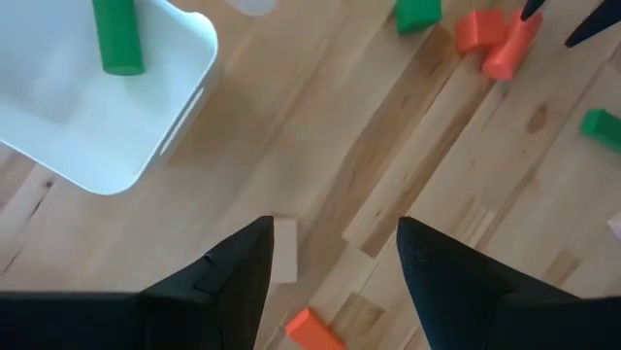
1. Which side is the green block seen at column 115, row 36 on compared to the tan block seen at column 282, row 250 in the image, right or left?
Left
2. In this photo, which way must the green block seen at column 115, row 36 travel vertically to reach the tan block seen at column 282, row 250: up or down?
Down
